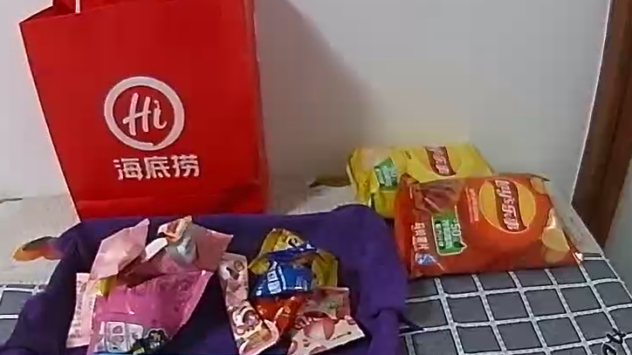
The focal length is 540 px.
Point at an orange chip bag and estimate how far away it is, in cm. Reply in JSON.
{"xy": [473, 224], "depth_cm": 52.7}
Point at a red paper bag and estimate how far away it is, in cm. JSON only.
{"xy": [143, 71], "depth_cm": 47.1}
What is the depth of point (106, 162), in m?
0.537
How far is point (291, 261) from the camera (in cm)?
47.0
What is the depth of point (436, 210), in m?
0.532
